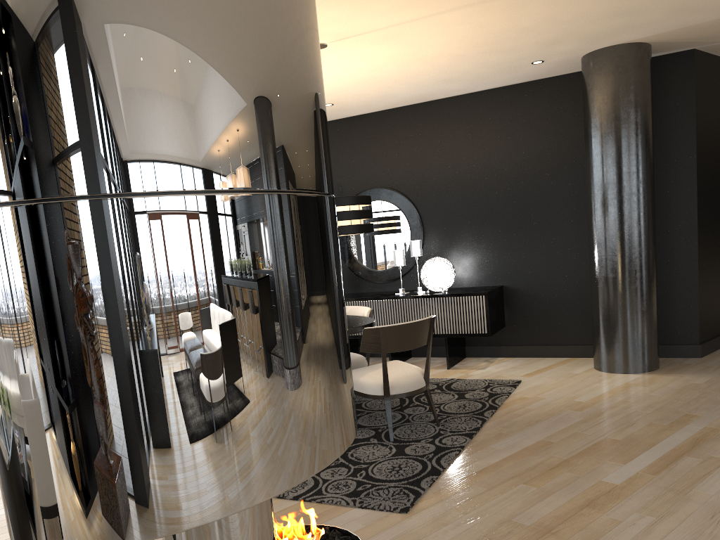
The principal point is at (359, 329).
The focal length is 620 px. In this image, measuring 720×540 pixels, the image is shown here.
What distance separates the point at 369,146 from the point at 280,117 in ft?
19.2

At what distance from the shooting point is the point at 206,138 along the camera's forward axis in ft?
3.57

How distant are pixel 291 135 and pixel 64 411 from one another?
675 millimetres

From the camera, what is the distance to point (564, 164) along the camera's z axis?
5996mm

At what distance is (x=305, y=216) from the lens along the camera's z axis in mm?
1299

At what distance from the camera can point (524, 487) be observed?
3.29 meters

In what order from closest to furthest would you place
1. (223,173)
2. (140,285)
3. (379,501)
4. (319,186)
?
(140,285)
(223,173)
(319,186)
(379,501)

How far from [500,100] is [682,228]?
2.11 m

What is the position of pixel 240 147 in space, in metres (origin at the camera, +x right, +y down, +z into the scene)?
(-0.22, -0.33, 1.14)

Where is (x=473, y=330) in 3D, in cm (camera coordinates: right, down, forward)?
(111, 1, 607)

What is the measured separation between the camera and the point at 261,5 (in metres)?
1.18

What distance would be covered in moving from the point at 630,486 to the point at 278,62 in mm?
2828

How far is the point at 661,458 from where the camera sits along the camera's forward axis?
11.5 feet

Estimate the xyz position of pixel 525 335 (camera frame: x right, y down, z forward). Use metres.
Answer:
(1.72, 0.07, 6.45)

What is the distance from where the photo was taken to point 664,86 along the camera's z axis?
5.52 m

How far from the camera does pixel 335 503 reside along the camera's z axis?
10.9 ft

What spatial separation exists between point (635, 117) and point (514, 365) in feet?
8.06

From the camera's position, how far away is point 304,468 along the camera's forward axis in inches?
50.7

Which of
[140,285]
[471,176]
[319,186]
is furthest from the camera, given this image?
[471,176]

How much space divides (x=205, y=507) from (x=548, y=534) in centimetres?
208

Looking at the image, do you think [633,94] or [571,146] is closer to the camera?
[633,94]

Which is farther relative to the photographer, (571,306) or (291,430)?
(571,306)

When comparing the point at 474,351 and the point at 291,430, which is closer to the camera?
the point at 291,430
